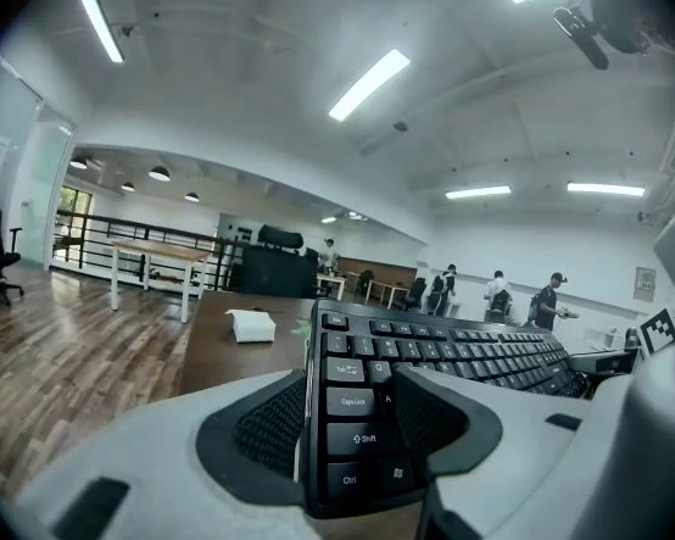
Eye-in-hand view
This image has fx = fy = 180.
The range from the camera to the surface at (392,133) is 2.58 m.
When the surface at (412,234) and the surface at (409,165) are compared by distance to the camera, the closer is the surface at (409,165).
Measured from the camera, the surface at (306,170) is 2.92 m away.
In this image, the depth of the surface at (492,224) is roughly 3.36 m.
Measured point to point, the surface at (409,165) and the surface at (412,234) are 1.61 m apart.
In the comparison between the surface at (340,229) and the surface at (470,200), the closer to the camera is the surface at (470,200).
